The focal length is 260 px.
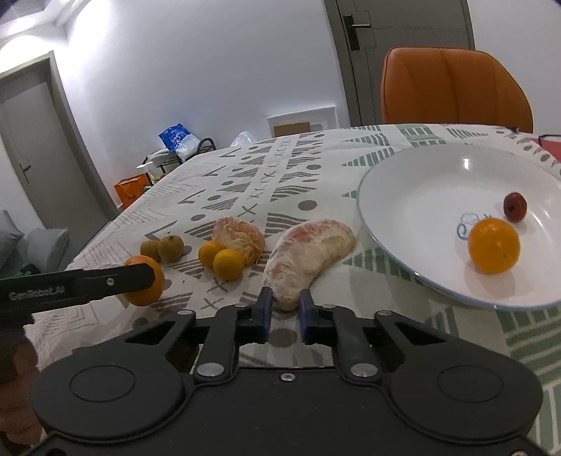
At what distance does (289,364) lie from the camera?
0.451 ft

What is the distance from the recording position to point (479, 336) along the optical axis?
0.114 meters

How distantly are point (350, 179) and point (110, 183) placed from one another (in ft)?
9.299

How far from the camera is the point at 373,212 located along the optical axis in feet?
0.593

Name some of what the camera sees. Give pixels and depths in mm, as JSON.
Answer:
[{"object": "peeled pomelo segment", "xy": [309, 255], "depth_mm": 173}]

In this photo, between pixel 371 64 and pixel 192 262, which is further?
pixel 371 64

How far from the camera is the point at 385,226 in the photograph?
176mm

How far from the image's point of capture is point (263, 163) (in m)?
0.391

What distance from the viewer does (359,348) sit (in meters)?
0.067

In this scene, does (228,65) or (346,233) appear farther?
(228,65)

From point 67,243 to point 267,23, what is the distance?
1790mm

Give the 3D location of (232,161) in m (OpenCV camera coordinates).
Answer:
(-0.099, -0.124, 0.444)

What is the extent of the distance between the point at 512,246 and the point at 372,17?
161.3cm

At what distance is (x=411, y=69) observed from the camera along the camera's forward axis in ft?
1.733

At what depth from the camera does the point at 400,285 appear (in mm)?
160

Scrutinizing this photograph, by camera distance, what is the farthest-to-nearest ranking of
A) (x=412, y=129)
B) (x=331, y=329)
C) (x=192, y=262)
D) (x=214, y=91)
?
(x=214, y=91) → (x=412, y=129) → (x=192, y=262) → (x=331, y=329)

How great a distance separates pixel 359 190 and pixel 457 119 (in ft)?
2.061

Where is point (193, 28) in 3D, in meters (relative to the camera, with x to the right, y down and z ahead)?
(-0.658, -1.406, 1.309)
